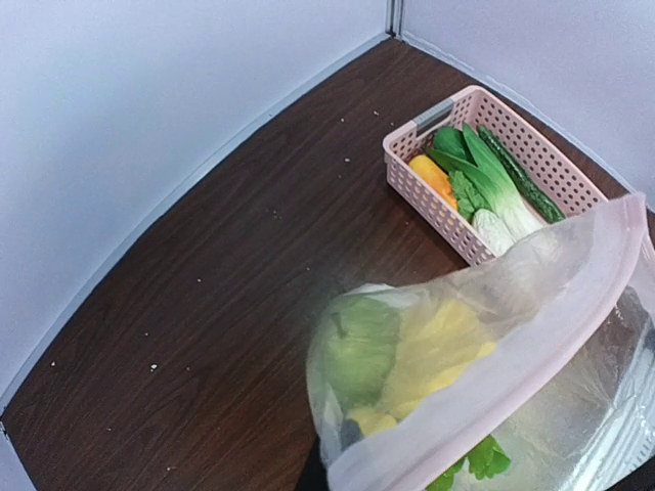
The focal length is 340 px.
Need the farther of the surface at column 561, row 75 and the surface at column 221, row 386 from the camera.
surface at column 561, row 75
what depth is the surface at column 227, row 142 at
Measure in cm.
53.9
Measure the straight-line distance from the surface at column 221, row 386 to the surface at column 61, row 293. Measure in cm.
31.7
